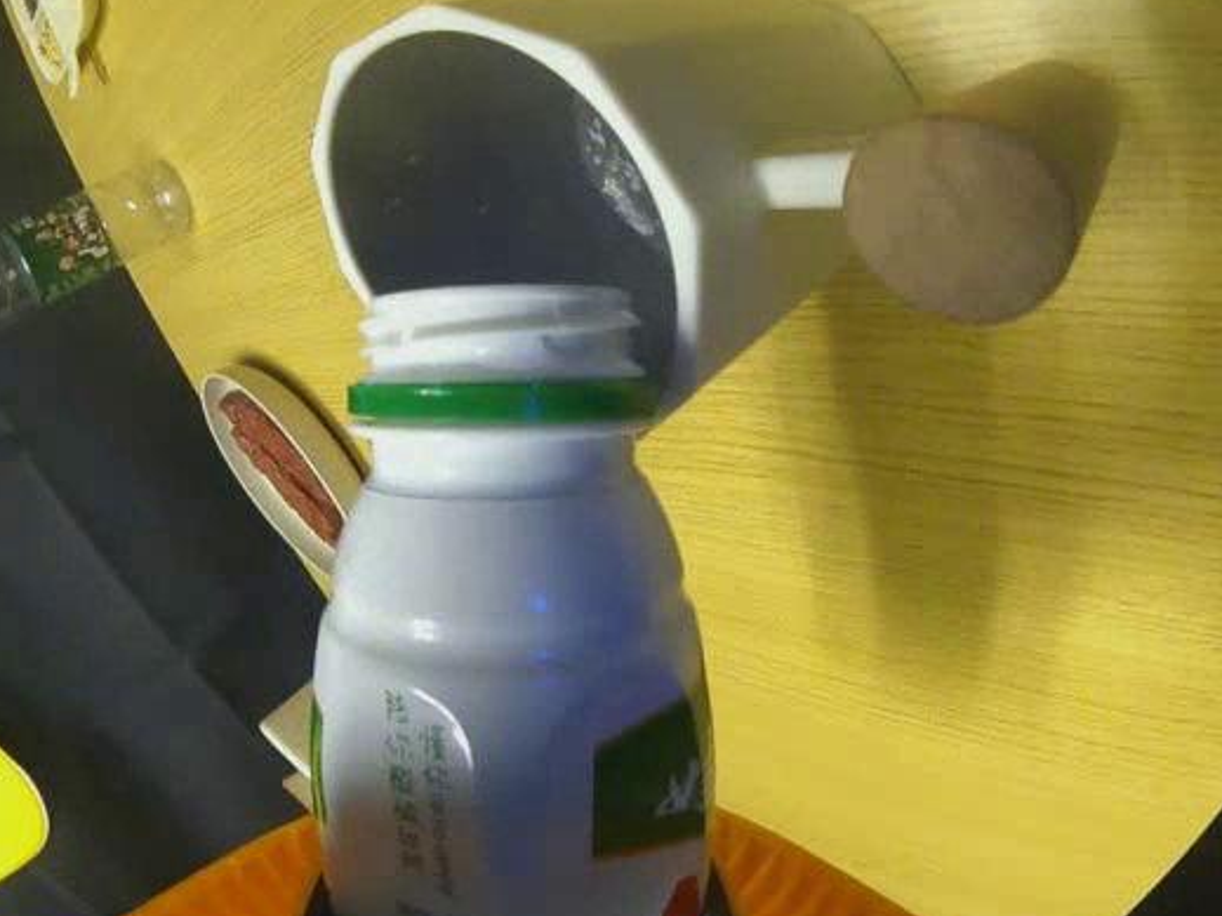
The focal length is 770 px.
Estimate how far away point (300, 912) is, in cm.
9.7
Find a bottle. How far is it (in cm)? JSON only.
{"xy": [514, 684], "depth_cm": 8.1}
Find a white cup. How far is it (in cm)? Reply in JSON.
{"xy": [669, 206], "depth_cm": 9.8}
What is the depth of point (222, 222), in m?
0.435
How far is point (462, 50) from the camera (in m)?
0.107
